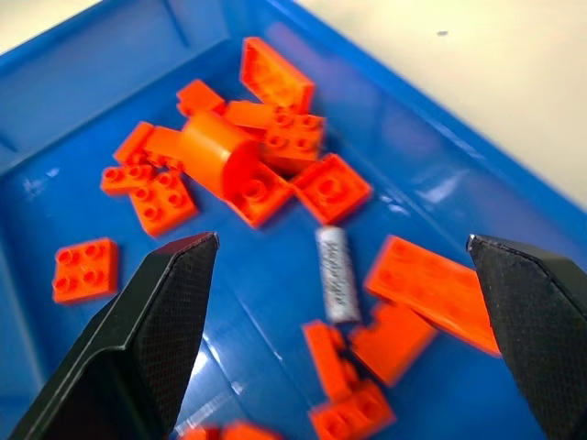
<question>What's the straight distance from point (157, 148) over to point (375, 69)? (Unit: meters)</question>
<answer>0.134 meters.</answer>
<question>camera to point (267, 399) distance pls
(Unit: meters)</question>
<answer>0.159 meters.</answer>
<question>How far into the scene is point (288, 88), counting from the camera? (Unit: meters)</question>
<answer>0.220 meters.</answer>
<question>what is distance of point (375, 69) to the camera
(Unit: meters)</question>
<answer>0.169 meters.</answer>
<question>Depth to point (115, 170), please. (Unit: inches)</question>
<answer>8.7 inches.</answer>
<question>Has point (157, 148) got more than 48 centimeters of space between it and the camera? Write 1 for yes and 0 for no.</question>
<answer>0</answer>
